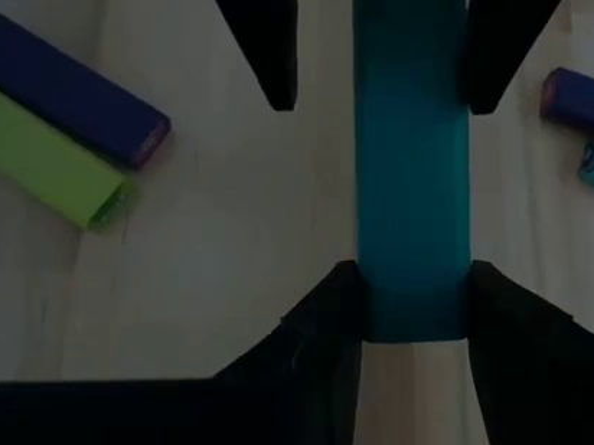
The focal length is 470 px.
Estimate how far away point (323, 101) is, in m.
0.21
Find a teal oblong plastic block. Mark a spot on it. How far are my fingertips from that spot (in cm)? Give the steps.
Where the fingertips would meet: pixel (412, 284), depth ≈ 10.9 cm
Teal oblong plastic block: pixel (410, 15), depth ≈ 9.5 cm
Forward = object depth - fingertip depth = 9.5 - 10.9 = -1.4 cm
Right of the fingertips ≈ -0.2 cm
Down from the fingertips ≈ -5.7 cm
Total distance = √(forward² + right² + down²) = √((-1.4)² + (-0.2)² + (-5.7)²) = 5.9 cm
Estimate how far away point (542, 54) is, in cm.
24.5
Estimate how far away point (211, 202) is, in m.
0.20
